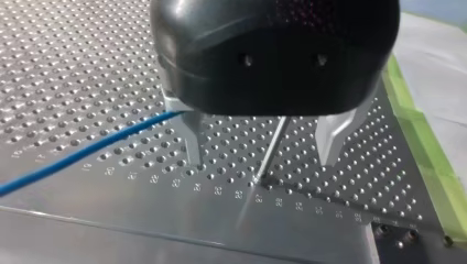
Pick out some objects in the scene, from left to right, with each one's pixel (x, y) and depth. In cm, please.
- perforated metal plate: [74, 74], 38.5 cm
- metal rod: [283, 123], 27.9 cm
- green tape: [447, 195], 37.9 cm

